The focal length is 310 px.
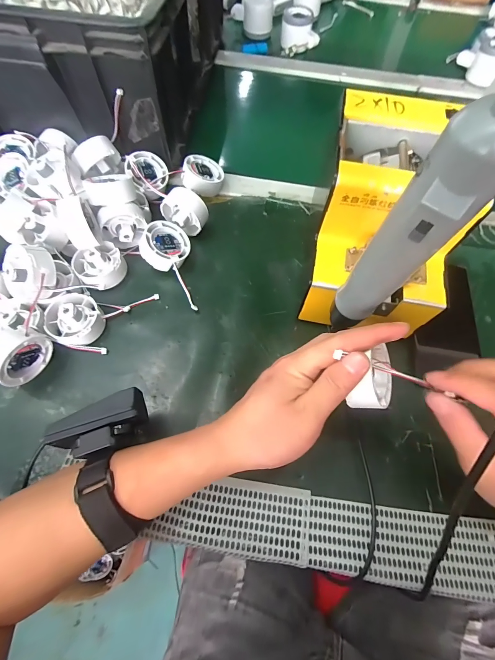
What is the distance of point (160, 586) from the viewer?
3.111ft

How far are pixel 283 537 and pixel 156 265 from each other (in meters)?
0.31

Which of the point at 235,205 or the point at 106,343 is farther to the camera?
the point at 235,205

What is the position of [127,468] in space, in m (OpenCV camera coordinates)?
(-0.085, 0.098, 0.216)

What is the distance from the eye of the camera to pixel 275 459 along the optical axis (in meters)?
0.20

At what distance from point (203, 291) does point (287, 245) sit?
125 millimetres

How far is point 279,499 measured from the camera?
272 millimetres

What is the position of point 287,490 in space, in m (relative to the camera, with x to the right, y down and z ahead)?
(0.036, 0.143, 0.273)

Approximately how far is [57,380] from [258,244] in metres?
0.28

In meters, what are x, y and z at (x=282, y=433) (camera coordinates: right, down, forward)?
(0.023, 0.067, 0.200)

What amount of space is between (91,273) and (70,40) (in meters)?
0.23

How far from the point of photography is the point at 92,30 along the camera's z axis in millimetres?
298

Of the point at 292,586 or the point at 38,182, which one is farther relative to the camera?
the point at 292,586

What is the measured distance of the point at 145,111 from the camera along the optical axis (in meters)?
0.37

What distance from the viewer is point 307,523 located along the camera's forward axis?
26.3 centimetres

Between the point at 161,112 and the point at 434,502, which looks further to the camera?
the point at 161,112

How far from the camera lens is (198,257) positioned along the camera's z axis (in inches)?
15.23

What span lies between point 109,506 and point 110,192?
31.4cm

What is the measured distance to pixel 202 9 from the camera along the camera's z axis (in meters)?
0.49

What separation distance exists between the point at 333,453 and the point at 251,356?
124 millimetres

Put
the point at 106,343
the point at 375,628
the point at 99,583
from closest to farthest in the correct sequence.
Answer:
1. the point at 106,343
2. the point at 375,628
3. the point at 99,583

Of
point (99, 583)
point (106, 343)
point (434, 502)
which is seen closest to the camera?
point (434, 502)

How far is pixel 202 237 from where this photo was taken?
398 millimetres
